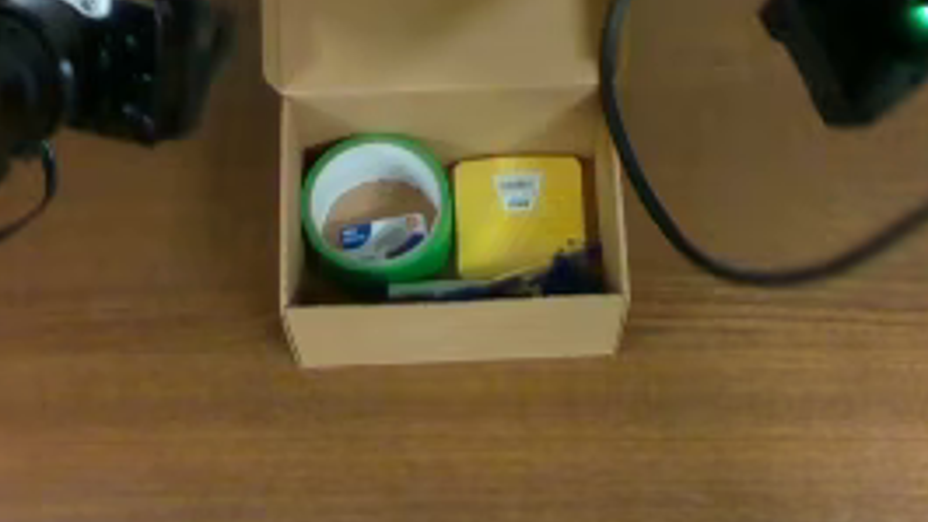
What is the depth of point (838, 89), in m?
0.61
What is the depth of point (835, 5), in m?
0.61
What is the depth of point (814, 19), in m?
0.60
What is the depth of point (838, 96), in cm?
61.4
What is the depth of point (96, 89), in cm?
69.0
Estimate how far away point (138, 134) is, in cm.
70.5
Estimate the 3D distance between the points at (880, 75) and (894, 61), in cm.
0.9
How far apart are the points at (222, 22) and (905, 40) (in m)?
0.33
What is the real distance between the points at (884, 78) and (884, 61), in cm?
0.7
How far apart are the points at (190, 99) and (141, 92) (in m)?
0.03
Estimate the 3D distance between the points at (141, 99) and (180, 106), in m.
0.02
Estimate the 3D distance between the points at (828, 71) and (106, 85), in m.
0.31
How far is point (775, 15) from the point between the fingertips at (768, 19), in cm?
1.5
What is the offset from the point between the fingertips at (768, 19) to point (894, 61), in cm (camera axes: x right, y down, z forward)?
3.3, 3.1, -9.3
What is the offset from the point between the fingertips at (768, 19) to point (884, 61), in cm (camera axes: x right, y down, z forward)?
2.8, 3.1, -9.5
